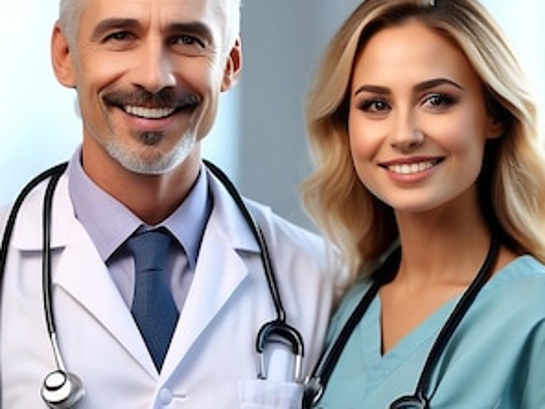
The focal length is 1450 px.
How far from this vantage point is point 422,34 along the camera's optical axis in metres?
1.76

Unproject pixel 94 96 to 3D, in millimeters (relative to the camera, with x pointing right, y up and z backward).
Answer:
(-216, 131, -1762)

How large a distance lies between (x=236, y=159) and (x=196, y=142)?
404cm

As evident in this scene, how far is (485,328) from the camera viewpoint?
5.57 feet

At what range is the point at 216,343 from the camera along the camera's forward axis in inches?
69.4

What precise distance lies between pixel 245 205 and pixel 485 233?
1.05ft

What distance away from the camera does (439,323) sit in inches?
69.1

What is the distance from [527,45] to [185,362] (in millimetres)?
2735

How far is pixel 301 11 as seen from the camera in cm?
582

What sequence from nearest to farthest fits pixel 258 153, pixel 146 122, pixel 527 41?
pixel 146 122 < pixel 527 41 < pixel 258 153

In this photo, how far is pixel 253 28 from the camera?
229 inches

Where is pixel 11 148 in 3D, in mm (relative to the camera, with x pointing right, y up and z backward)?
(-1048, 226, -5805)

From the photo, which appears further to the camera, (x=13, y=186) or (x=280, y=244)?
(x=13, y=186)

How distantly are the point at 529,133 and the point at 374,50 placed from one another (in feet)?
0.71

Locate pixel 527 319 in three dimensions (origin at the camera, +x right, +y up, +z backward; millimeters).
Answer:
(293, -132, -1666)

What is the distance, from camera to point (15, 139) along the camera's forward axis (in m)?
5.81

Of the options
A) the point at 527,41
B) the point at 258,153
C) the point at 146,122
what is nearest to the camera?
the point at 146,122

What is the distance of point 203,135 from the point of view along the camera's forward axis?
180 cm

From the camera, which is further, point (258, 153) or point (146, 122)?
point (258, 153)

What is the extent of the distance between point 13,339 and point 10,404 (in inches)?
3.2

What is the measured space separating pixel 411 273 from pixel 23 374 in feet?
1.67

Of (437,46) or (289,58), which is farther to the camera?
(289,58)

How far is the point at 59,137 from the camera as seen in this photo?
5.85 meters
